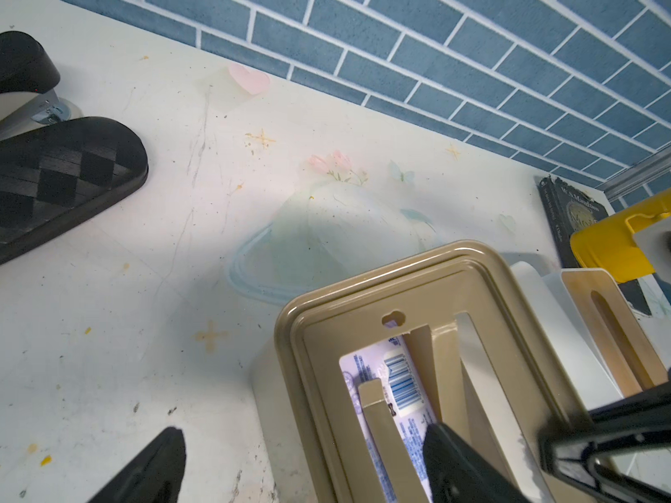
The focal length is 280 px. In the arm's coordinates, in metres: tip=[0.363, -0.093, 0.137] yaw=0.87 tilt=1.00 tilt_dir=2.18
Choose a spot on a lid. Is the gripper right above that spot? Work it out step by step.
Lid: pixel (455, 280)
Going straight down, the gripper lands at: (238, 429)
Offset right in the image ≈ 0.089 m
Offset up in the image ≈ 0.067 m
Image right, in the arm's axes = (cos(yaw), sin(yaw)) = (cos(0.87), sin(0.87)) = (0.645, 0.764)
Image up, in the arm's axes = (-sin(yaw), cos(yaw)) = (-0.764, 0.645)
Move = offset right × image right + offset up × image up = 0.089 × (0.645, 0.764) + 0.067 × (-0.764, 0.645) = (0.006, 0.111) m
New position = tip + move = (0.363, -0.093) + (0.006, 0.111) = (0.369, 0.018) m
Distance to move = √(0.006² + 0.111²) = 0.111 m
Lined up (within 0.02 m)? 0.111 ≥ 0.02, so no
